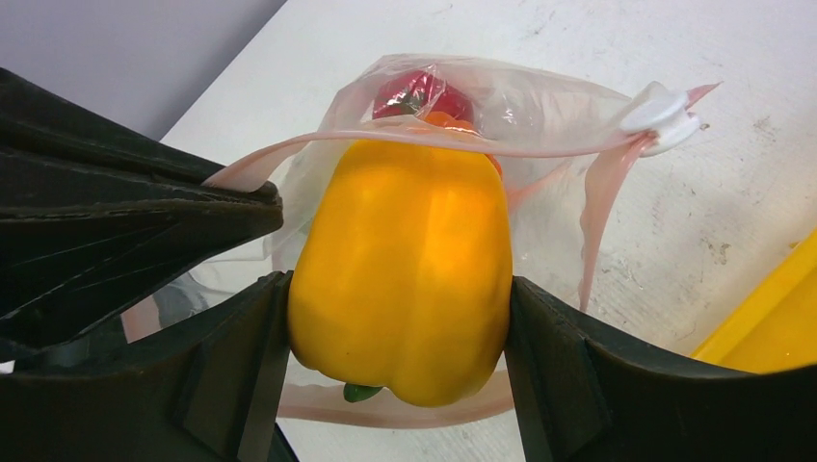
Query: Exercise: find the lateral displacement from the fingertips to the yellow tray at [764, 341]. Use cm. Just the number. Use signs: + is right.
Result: 23.3
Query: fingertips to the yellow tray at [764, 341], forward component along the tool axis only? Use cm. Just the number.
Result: 3.3
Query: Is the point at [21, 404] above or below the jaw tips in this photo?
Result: below
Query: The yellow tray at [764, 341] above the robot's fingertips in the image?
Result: no
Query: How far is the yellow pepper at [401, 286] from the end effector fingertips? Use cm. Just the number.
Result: 3.3
